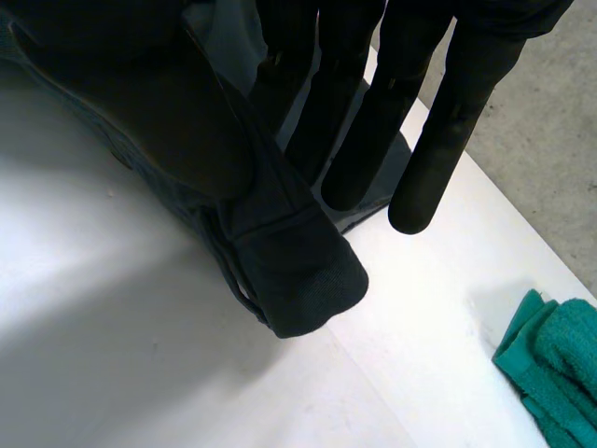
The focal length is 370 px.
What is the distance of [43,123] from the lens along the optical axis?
0.210m

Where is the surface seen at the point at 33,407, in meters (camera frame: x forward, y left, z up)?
(0.144, 0.104, -0.074)

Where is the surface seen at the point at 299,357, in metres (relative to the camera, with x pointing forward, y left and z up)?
(0.218, -0.003, -0.081)

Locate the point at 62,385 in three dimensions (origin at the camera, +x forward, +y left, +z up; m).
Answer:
(0.152, 0.097, -0.069)

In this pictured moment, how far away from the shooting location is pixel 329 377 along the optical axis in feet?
0.727

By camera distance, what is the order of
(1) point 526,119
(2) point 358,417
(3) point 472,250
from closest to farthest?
(2) point 358,417
(3) point 472,250
(1) point 526,119

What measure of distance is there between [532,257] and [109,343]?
57.9cm

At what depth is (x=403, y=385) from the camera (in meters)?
0.252

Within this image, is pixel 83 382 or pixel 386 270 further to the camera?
pixel 386 270

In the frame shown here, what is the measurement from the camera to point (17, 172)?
0.186 metres

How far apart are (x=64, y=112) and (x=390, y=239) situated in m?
0.274

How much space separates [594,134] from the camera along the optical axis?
0.554 metres

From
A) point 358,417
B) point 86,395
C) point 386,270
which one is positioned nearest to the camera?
point 86,395

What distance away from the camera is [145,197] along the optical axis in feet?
0.716

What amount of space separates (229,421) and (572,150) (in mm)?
651

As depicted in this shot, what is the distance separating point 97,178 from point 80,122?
0.044m

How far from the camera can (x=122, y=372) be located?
165mm

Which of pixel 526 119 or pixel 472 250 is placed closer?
pixel 472 250

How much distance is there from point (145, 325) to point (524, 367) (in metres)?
0.309

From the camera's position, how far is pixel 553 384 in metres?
0.303

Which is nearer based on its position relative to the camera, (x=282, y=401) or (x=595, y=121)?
(x=282, y=401)

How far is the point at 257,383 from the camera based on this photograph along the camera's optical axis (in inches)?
7.69

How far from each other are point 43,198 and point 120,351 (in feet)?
0.290
